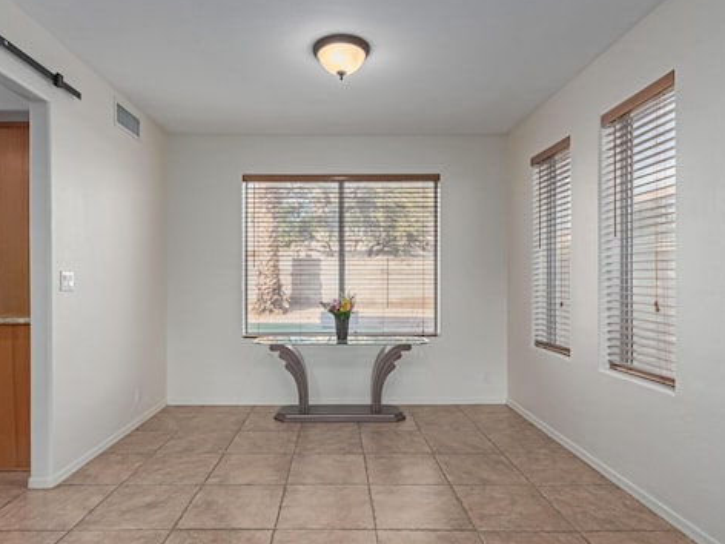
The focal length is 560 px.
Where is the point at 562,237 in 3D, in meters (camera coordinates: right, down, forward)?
(1.54, -0.26, 4.41)

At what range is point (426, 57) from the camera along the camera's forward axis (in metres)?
3.67

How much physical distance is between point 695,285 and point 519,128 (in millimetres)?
2883

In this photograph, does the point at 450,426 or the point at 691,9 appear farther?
the point at 450,426

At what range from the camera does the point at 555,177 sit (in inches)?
179

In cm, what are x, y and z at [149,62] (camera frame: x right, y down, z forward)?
(-141, -138, 369)

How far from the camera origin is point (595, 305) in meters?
3.71

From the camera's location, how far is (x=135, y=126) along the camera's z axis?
4.55m

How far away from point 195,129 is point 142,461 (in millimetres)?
3048

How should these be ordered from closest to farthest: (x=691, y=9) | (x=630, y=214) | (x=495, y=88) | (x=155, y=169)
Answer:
(x=691, y=9), (x=630, y=214), (x=495, y=88), (x=155, y=169)

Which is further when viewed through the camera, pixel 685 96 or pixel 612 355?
pixel 612 355

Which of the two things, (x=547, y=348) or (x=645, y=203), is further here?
(x=547, y=348)

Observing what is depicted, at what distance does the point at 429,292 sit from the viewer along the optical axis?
563 centimetres

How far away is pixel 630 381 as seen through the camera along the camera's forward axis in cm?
325

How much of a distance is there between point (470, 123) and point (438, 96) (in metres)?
0.87

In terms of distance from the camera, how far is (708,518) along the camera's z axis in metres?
2.57

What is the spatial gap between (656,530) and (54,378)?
333cm

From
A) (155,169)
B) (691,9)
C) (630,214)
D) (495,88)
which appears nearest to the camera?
(691,9)

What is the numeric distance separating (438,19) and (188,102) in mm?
2257

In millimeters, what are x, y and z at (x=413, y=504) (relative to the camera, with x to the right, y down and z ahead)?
(277, 1262, 3041)

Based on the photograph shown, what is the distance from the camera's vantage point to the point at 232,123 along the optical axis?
5.08m

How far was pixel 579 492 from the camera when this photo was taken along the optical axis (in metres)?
3.25

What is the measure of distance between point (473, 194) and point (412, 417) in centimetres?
223
